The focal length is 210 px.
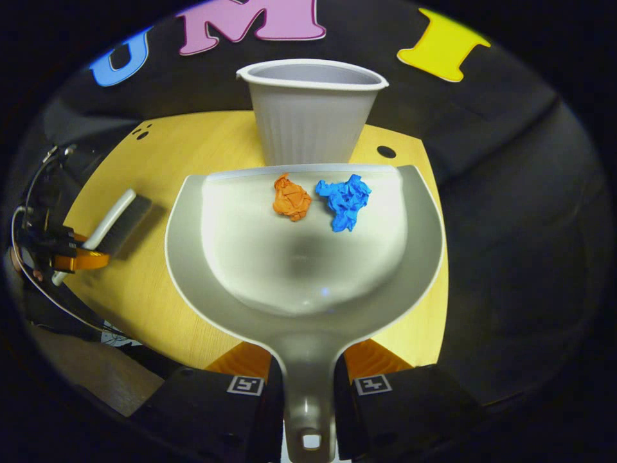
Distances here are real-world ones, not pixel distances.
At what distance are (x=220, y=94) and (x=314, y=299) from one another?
643 millimetres

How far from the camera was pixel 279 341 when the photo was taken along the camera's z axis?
0.10m

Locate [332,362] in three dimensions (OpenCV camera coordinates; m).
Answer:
(0.013, 0.078, 0.088)

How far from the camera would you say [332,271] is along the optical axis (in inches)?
6.18

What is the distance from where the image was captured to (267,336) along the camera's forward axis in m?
0.11

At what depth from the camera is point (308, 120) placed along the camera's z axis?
0.23 metres

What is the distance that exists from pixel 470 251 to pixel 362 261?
480 mm

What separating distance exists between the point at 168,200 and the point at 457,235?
774mm

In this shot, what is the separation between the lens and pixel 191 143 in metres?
0.46

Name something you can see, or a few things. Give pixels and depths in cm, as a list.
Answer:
- desktop [164, 161]: 43.6 cm

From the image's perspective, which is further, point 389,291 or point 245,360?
point 389,291

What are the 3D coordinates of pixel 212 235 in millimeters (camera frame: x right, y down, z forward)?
(-86, 4, 169)

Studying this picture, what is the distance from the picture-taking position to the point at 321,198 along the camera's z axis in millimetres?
173

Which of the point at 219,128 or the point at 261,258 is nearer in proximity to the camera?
the point at 261,258

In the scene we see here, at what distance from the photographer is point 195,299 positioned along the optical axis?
4.57 inches

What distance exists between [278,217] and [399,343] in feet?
1.01

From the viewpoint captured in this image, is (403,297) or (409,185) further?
(409,185)

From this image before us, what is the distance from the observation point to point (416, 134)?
48.0 cm
